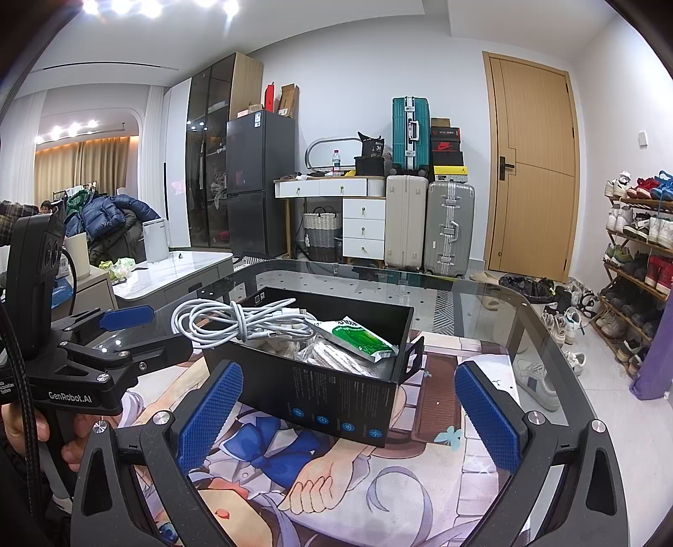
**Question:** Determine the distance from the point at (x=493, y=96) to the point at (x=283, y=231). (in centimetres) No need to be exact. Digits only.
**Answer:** 240

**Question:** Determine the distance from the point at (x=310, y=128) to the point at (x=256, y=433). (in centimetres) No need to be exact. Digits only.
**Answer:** 270

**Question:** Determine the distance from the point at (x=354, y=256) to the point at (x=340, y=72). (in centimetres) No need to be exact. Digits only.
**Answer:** 191

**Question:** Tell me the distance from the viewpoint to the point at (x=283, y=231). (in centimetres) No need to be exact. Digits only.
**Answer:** 242

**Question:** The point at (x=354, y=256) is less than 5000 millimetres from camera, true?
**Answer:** Yep

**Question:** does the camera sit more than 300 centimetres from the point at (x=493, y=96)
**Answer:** Nope

